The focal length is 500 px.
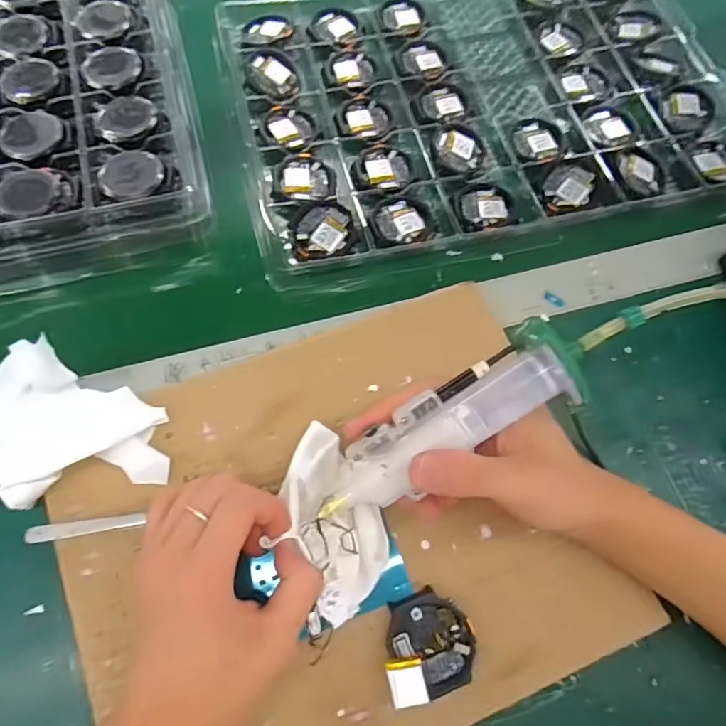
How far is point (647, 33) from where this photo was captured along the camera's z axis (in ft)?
1.711

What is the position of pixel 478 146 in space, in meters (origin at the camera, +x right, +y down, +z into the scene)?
(0.096, -0.184, 0.451)

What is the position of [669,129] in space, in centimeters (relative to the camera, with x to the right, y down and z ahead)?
(26.1, -20.0, 47.1)

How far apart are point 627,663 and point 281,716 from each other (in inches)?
8.13

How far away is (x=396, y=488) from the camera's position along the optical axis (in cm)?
24.3

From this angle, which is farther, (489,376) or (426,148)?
(426,148)

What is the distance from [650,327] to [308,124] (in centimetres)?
32.3

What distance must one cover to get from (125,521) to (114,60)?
365 mm

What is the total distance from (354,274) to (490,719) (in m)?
0.304

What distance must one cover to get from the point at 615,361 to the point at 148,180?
0.361m

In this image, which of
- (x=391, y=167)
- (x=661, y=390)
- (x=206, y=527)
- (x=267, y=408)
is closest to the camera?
(x=206, y=527)

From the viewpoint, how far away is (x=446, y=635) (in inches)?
11.30

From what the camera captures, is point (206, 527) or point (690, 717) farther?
point (690, 717)

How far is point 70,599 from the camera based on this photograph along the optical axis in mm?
270

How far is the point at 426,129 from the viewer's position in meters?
0.445

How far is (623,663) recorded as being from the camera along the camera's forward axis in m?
0.305

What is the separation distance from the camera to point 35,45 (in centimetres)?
39.7

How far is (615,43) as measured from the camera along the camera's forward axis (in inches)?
20.31

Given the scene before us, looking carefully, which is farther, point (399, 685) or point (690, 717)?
point (690, 717)

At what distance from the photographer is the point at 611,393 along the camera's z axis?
0.367 metres

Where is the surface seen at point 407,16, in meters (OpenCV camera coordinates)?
(0.039, -0.337, 0.512)

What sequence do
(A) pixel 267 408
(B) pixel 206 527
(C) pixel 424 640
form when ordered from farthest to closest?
(A) pixel 267 408
(C) pixel 424 640
(B) pixel 206 527

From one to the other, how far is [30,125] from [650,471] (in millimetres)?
514
